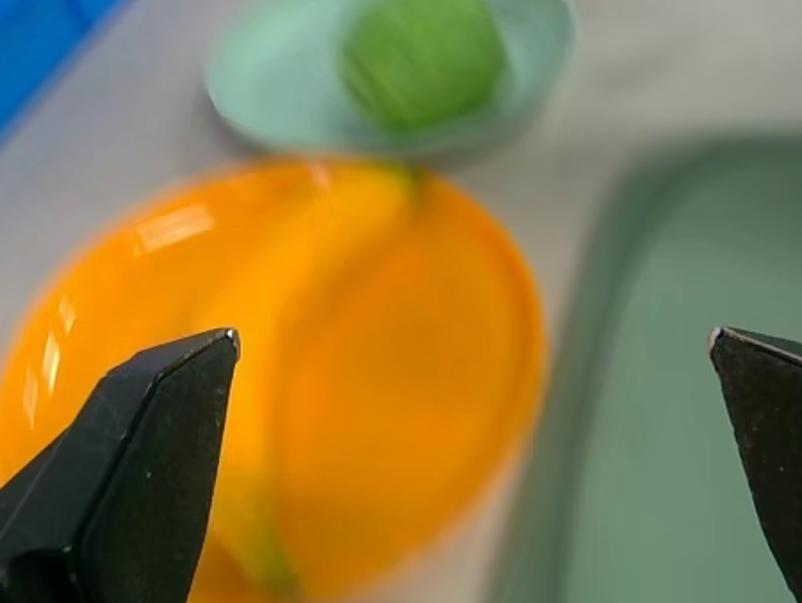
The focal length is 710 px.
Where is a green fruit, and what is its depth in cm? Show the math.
Pixel: (425, 52)
Edges: (343, 78), (497, 27)
Apparent size = √((497 - 343)² + (78 - 27)²) = 162 px
Real size ≈ 7.2 cm
Depth = focal length × real size / apparent size = 710 × 7.2 / 162 = 31.6 cm
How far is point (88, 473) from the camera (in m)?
0.066
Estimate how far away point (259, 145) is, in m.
0.364
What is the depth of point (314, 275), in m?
0.258
